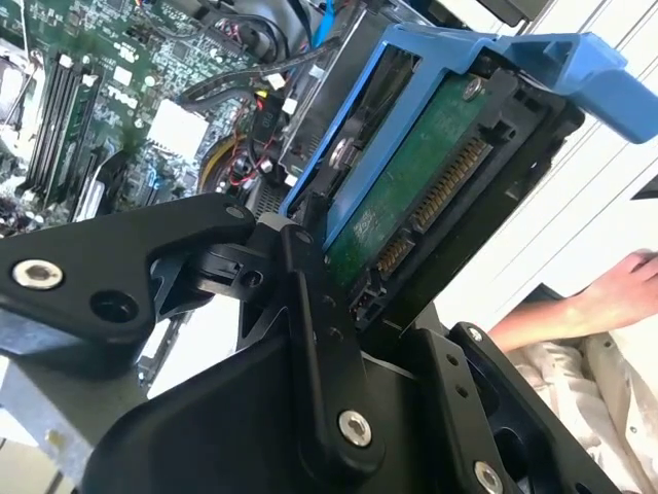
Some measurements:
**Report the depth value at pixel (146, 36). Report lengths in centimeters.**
34.5 cm

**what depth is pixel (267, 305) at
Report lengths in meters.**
0.105 m

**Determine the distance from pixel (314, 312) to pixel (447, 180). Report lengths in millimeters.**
44 mm

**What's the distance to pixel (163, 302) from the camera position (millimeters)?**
97 mm

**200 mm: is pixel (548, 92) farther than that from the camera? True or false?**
false

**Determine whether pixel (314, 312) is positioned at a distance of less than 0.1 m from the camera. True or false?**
true

